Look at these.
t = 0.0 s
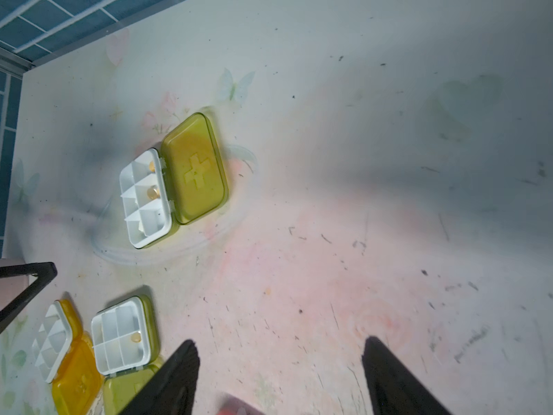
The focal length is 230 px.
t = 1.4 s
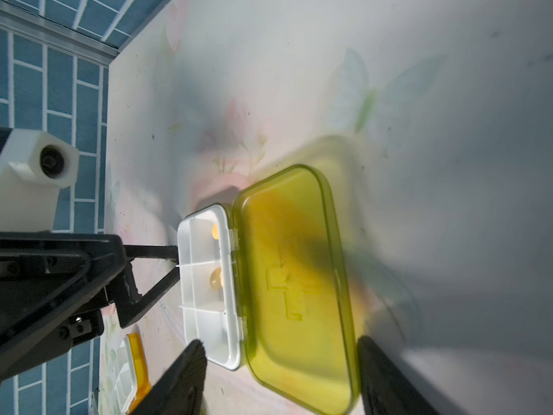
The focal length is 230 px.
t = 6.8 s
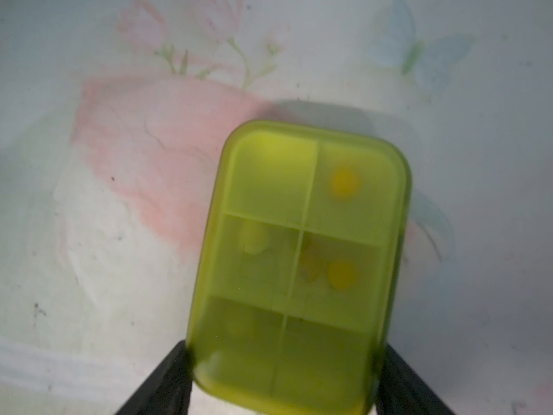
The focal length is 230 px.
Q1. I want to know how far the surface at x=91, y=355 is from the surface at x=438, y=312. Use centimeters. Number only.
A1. 15.8

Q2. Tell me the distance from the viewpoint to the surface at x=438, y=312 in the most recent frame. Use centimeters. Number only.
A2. 10.1

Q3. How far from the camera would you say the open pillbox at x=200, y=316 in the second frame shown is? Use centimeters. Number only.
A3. 14.6

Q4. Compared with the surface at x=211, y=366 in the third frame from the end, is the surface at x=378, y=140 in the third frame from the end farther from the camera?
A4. No

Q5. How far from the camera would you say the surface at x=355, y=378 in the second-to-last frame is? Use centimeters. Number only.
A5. 9.1

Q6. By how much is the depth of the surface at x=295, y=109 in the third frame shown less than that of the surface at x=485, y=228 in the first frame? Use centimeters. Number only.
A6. 3.9

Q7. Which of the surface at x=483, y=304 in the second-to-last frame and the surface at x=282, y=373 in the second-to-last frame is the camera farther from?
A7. surface at x=282, y=373 in the second-to-last frame

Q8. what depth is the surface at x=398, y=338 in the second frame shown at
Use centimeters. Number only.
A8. 8.7

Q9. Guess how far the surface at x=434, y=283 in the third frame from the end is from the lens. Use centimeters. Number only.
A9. 15.7

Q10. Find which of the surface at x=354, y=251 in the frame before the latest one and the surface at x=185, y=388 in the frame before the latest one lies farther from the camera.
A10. surface at x=354, y=251 in the frame before the latest one

